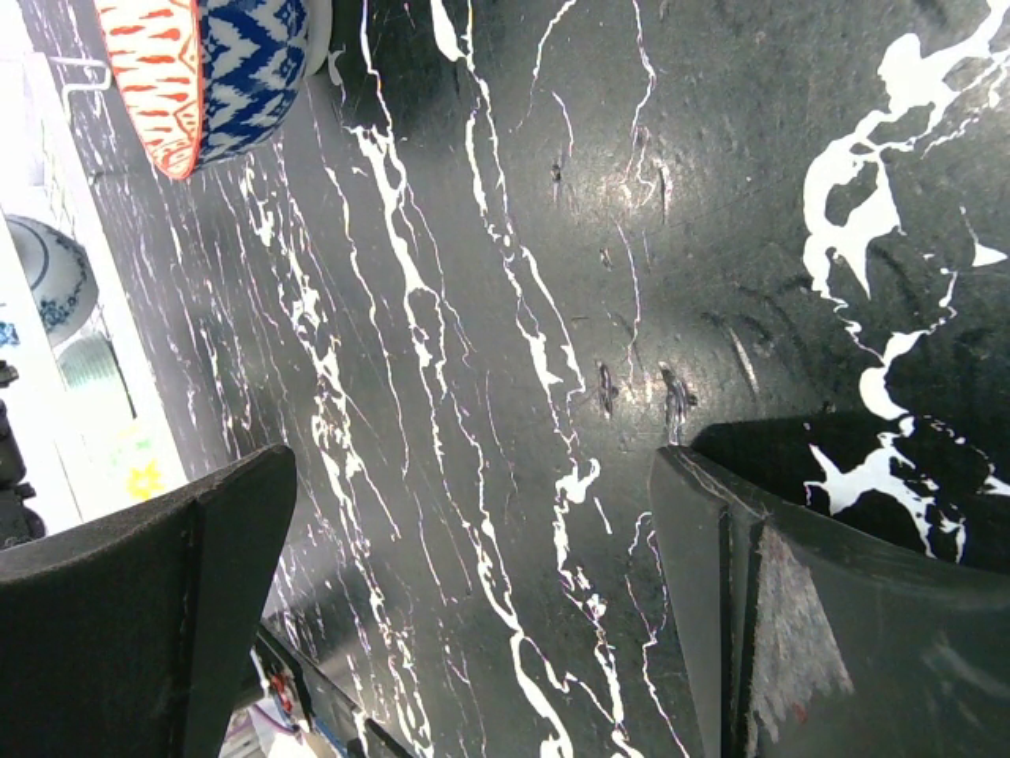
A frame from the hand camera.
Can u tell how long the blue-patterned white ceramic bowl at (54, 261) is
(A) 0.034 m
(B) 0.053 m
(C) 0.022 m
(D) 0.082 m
D
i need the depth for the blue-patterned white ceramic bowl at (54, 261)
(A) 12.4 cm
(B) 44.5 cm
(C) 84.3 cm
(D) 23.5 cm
B
